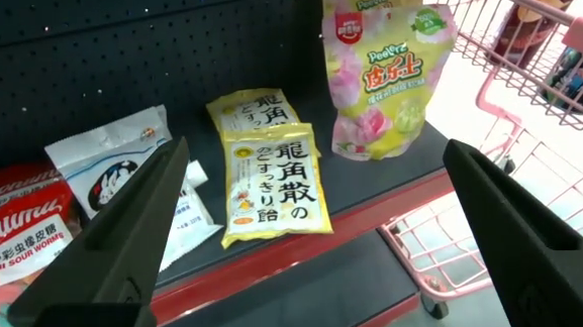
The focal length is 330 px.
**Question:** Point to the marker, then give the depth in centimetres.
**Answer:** Marker not visible.

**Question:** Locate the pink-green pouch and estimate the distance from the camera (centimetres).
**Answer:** column 385, row 68, 42 cm

